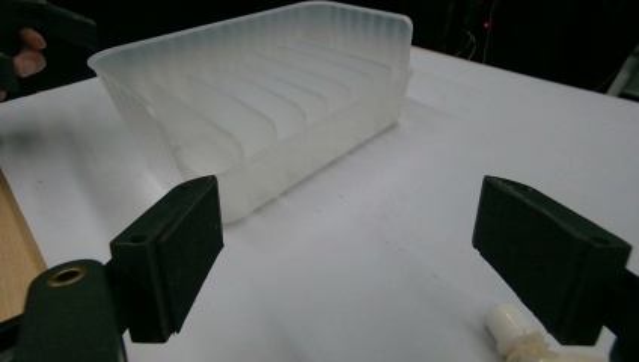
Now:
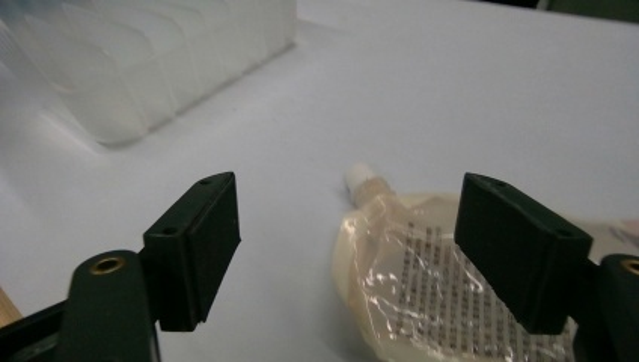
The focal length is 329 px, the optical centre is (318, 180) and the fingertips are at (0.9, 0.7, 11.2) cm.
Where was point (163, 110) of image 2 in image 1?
[271, 193]
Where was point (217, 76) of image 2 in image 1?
[326, 157]
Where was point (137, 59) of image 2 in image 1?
[262, 146]
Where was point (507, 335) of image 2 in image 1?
out of view
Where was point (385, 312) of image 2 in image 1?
out of view
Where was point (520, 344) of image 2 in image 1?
out of view
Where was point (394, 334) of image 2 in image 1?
out of view
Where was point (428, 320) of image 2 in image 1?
out of view
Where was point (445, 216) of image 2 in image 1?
out of view
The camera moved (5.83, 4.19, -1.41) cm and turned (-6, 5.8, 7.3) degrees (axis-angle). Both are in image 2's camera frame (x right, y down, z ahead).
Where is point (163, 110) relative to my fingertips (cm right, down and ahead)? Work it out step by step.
Match in image 1: (271, 193)
Lens distortion: small
Without the rotation = (271, 193) rotated by (6, -5.8, -7.3) degrees = (236, 167)
Shift in x = 236 - 163 = 73 px
Pixels from centre = 236 - 318 = -82 px
Depth = (focal length * move right - pixels from centre * move ahead) / shift = (329 * 5.83 - (-82) * (-1.41)) / 73 = (1918.07 - 115.62) / 73 = 1802.45 / 73 = 24.7 cm
Right of the camera: about -11.8 cm
Down from the camera: about -5.3 cm
From the fingertips = (right, down, depth) - fingertips = (-11.8, -5.3, 24.7) - (0.9, 0.7, 11.2) = (-12.7, -6.0, 13.5) cm
Is that point where the fingertips would close? no
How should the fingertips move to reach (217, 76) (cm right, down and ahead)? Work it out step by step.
Match in image 1: (326, 157)
Lens distortion: small
Without the rotation = (326, 157) rotated by (6, -5.8, -7.3) degrees = (287, 123)
Shift in x = 287 - 217 = 70 px
Pixels from centre = 287 - 318 = -31 px
Depth = (focal length * move right - pixels from centre * move ahead) / shift = (329 * 5.83 - (-31) * (-1.41)) / 70 = (1918.07 - 43.71) / 70 = 1874.36 / 70 = 26.8 cm
Right of the camera = (x - centre x) * depth / focal length = (217 - 318) * 26.8 / 329 = -8.2 cm
Down from the camera = (y - centre y) * depth / focal length = (76 - 180) * 26.8 / 329 = -8.5 cm
From the fingertips = (right, down, depth) - fingertips = (-8.2, -8.5, 26.8) - (0.9, 0.7, 11.2) = (-9.1, -9.2, 15.6) cm
Is that point where the fingertips would close? no
